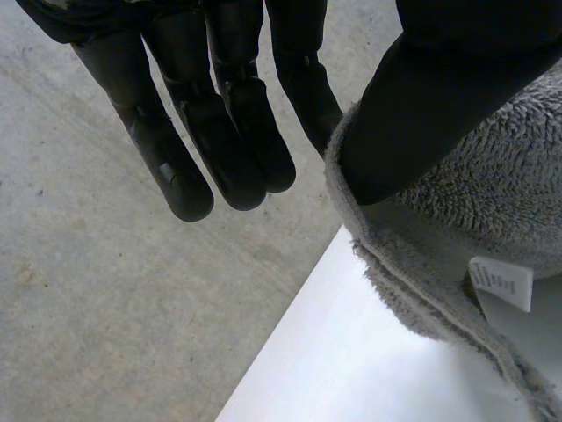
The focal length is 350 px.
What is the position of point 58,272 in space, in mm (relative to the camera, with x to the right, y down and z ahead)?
(-379, 100, 580)

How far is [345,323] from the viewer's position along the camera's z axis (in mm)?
465

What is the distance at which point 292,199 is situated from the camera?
0.748 m

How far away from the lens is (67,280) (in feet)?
1.912

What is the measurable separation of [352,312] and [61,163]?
0.558 m

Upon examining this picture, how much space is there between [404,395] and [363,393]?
5.5 cm

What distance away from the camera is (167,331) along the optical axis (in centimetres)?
62.0

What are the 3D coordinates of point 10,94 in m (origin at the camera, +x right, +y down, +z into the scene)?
(-0.479, -0.211, 0.605)

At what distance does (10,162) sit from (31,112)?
9.6 cm

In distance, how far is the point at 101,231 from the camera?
61.4 cm

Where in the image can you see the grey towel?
[492,194]

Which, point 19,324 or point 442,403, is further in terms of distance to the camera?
point 19,324

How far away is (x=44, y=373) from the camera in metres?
0.550

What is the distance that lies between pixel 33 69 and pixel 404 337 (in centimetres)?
75.0

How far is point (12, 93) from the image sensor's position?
606 mm

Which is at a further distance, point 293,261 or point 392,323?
point 293,261

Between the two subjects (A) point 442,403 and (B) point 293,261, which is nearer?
(A) point 442,403

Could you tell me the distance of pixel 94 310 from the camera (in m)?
0.588
